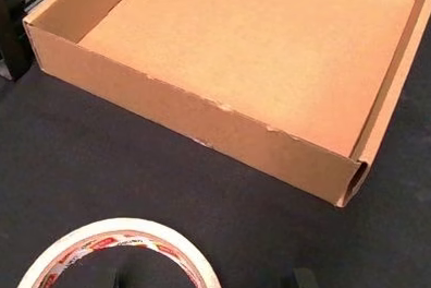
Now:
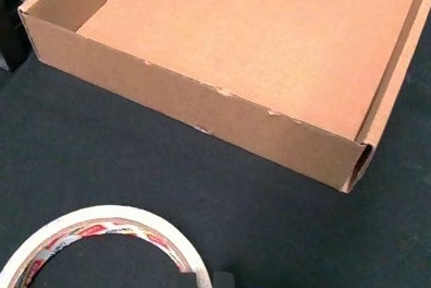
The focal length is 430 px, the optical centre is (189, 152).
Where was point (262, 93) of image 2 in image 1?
[261, 107]
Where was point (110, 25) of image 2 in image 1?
[112, 37]
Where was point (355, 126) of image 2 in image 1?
[350, 142]
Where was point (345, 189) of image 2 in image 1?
[340, 203]
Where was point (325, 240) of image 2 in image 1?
[321, 254]
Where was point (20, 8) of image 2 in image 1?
[24, 19]
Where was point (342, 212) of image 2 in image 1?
[337, 226]
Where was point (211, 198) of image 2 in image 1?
[210, 210]
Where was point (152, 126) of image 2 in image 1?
[153, 137]
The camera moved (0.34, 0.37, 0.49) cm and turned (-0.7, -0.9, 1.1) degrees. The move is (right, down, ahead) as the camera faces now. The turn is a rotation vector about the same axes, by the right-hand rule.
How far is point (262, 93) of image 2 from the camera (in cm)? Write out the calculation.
Same point in image 1: (261, 107)
Lens distortion: small
With the camera's turn undone = (261, 107) rotated by (0.7, 0.9, -1.1) degrees = (267, 100)
Shift in y = 100 - 93 = 7 px, too small to triangulate
Depth by eye ~ 24.6 cm
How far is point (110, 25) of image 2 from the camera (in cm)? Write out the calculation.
Same point in image 1: (112, 37)
Lens distortion: small
With the camera's turn undone = (112, 37) rotated by (0.7, 0.9, -1.1) degrees = (116, 33)
Shift in y = 33 - 25 = 8 px, too small to triangulate
Depth by eye ~ 28.3 cm
